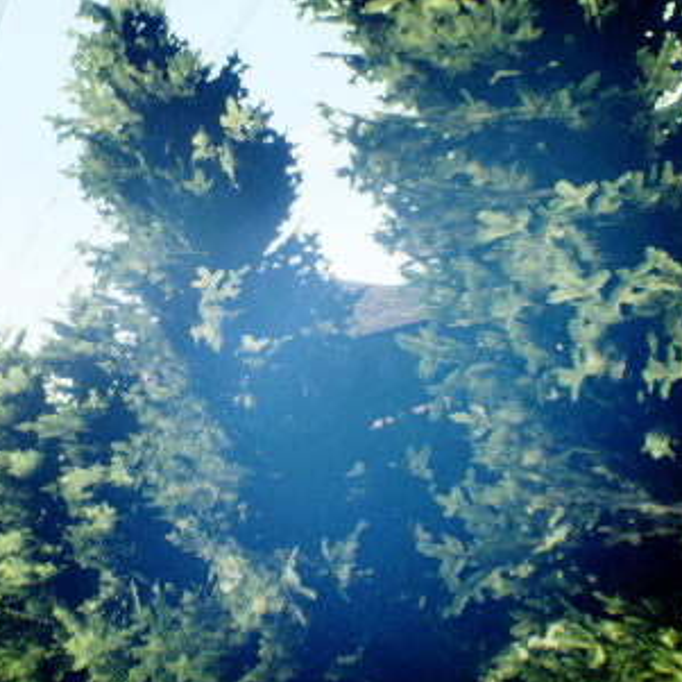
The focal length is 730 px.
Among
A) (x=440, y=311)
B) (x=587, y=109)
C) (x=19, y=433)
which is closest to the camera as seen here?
(x=587, y=109)

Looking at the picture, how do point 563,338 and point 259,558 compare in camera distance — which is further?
point 259,558

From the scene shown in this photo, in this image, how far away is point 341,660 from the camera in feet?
31.5

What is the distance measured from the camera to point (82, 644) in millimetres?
13162

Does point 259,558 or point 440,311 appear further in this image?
point 259,558

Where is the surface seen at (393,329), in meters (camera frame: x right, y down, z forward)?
(2.05, -0.60, 33.66)

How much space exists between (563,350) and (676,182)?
188 centimetres

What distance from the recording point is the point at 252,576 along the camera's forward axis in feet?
28.1

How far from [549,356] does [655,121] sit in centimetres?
177

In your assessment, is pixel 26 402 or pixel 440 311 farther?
pixel 26 402

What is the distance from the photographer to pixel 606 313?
5.46 m

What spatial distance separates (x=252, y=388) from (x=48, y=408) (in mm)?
12015

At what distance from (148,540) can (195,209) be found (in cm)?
722

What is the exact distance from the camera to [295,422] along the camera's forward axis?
33.6 feet

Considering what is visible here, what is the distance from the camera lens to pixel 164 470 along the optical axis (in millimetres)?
9448

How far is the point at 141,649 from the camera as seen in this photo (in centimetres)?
901

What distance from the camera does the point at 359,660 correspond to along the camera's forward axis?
8.27 m

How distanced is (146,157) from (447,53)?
520cm

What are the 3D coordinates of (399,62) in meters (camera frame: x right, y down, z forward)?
(0.47, -2.44, 6.36)

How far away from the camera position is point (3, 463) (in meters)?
17.4

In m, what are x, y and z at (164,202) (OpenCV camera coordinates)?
(-2.61, -2.03, 10.20)

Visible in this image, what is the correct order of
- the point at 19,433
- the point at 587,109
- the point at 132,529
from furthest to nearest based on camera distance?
the point at 19,433 > the point at 132,529 > the point at 587,109

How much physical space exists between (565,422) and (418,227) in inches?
73.8
